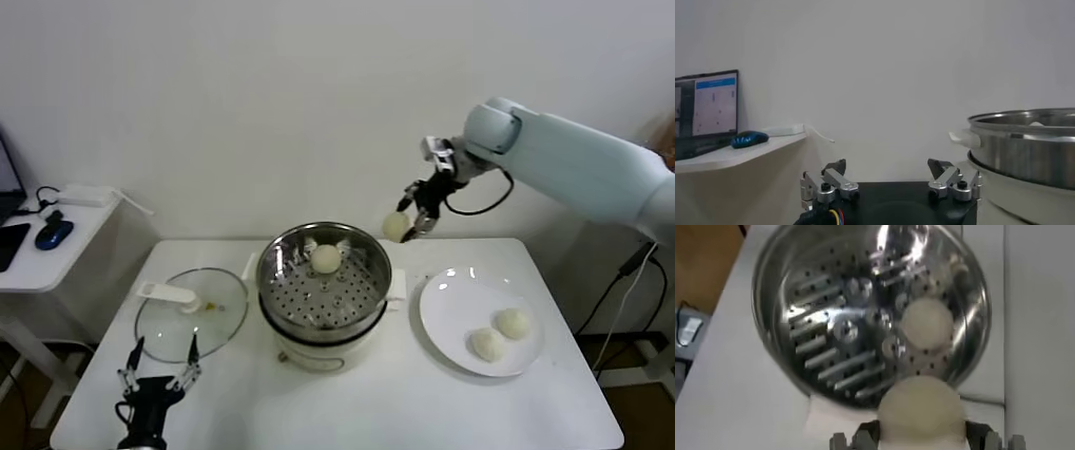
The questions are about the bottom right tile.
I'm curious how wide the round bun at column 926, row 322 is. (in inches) About 2.8 in.
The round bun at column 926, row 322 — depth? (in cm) About 36.8 cm.
